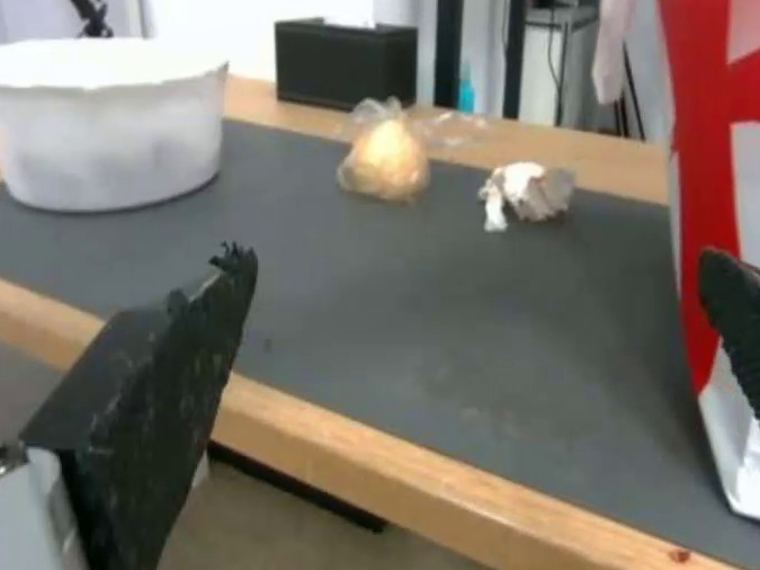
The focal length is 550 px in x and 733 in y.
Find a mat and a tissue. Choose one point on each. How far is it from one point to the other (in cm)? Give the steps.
Mat: at (407, 312), depth ≈ 38.5 cm
Tissue: at (527, 189), depth ≈ 49.8 cm
Difference across the image ≈ 12.8 cm
Depth difference = 49.8 - 38.5 = 11.3 cm
Distance = √(difference across the image² + depth difference²) = √(12.8² + 11.3²) = 17.1 cm
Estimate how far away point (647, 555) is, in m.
0.236
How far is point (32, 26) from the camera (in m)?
1.234
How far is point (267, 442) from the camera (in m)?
0.301
